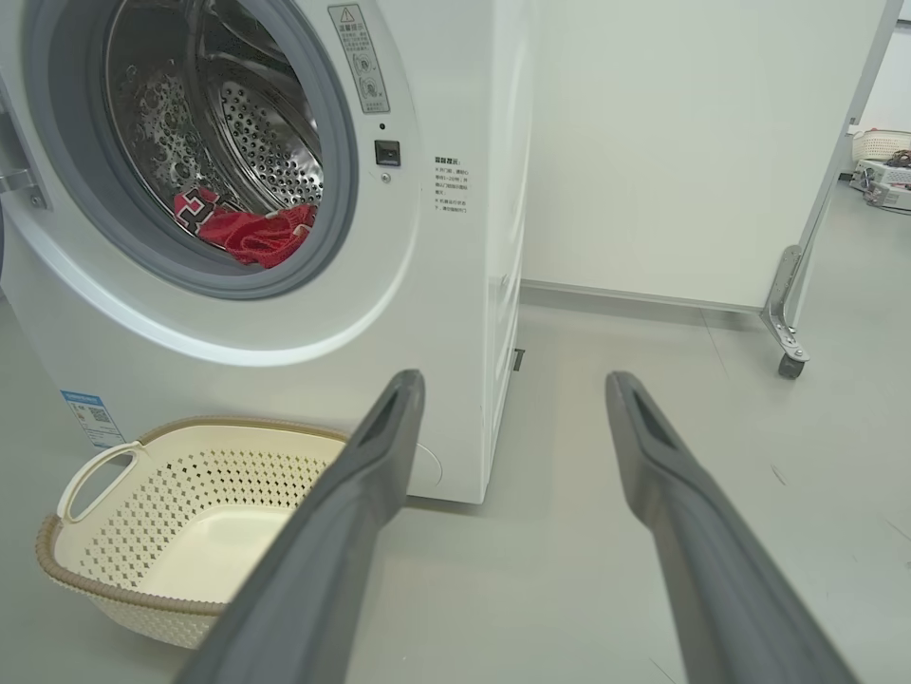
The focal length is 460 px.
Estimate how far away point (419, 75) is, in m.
0.351
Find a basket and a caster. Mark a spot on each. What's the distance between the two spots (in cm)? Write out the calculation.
Basket: at (158, 552), depth ≈ 53.9 cm
Caster: at (790, 367), depth ≈ 93.9 cm
Difference across the image ≈ 103.4 cm
Depth difference = 93.9 - 53.9 = 40.0 cm
Total distance = √(difference across the image² + depth difference²) = √(103.4² + 40.0²) = 110.9 cm
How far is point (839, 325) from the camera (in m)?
1.164
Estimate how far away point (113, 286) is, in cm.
51.0
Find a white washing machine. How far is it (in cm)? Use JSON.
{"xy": [334, 105], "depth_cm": 38.3}
